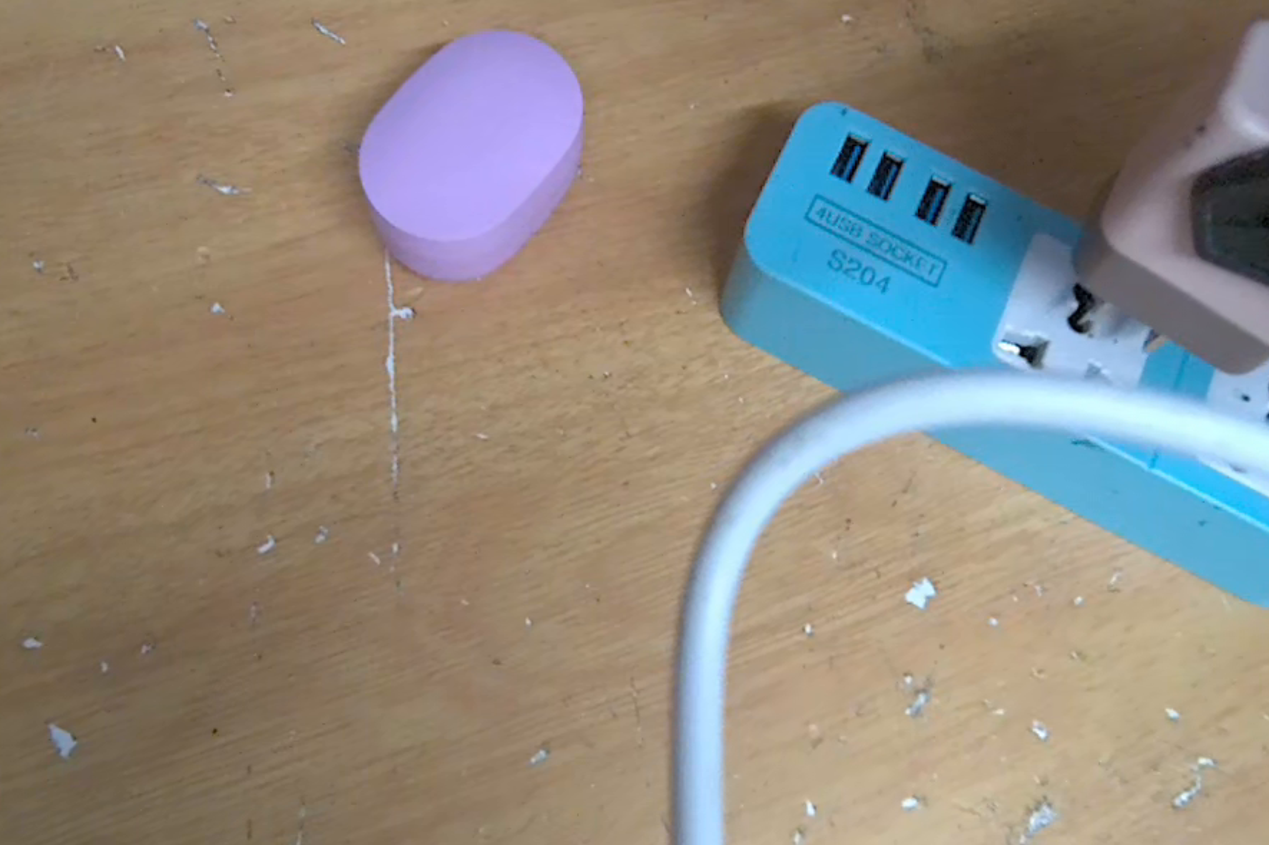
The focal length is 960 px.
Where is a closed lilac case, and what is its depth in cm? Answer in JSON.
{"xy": [473, 152], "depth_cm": 22.2}
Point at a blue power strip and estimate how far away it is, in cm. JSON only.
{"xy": [867, 259], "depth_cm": 21.8}
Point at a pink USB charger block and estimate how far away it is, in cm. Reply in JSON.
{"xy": [1166, 242], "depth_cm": 17.2}
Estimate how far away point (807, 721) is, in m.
0.218
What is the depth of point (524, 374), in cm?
23.4
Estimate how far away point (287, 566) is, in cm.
21.5
